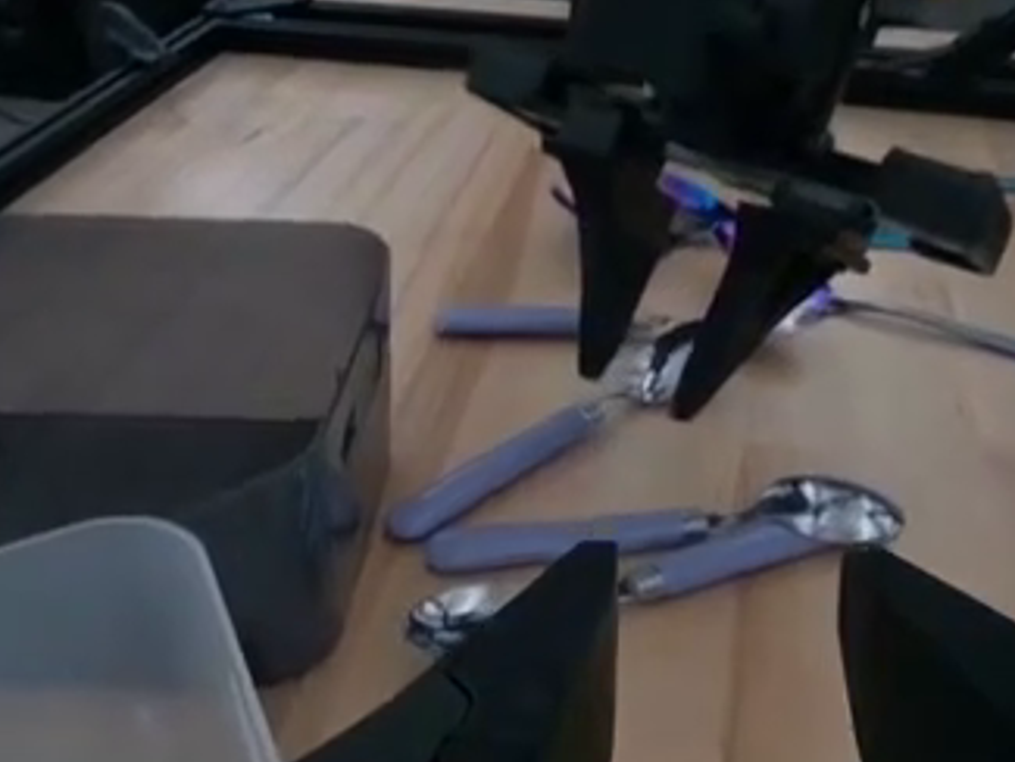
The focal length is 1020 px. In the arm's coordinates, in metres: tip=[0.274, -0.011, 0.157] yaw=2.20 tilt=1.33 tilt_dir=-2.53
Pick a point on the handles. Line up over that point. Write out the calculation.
Handles: at (538, 451)
Where the gripper would land: below the picture
Error right in the picture ≈ -0.043 m
Error up in the picture ≈ 0.228 m
Picture right, in the arm's axes = (cos(yaw), sin(yaw)) = (cos(2.20), sin(2.20)) = (-0.589, 0.808)
Picture up, in the arm's axes = (-sin(yaw), cos(yaw)) = (-0.808, -0.589)
Move = error right · picture right + error up · picture up = -0.043 · (-0.589, 0.808) + 0.228 · (-0.808, -0.589) = (-0.159, -0.169) m
Target = tip + move = (0.274, -0.011) + (-0.159, -0.169) = (0.115, -0.180) m
Distance to move = √((-0.159)² + (-0.169)²) = 0.232 m
Lined up already (within 0.02 m)? 0.232 ≥ 0.02, so no
